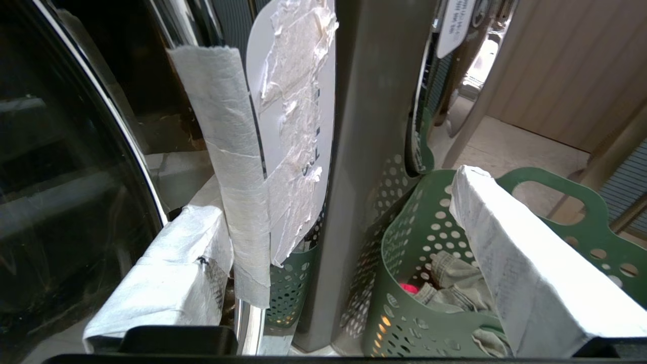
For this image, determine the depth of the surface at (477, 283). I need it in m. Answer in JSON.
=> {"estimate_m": 0.53}
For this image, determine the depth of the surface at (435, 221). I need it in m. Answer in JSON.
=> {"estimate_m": 0.52}
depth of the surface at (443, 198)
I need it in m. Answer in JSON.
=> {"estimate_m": 0.52}
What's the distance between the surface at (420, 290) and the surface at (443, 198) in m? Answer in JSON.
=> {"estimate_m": 0.17}
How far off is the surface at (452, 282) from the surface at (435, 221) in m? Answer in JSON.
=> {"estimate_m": 0.11}
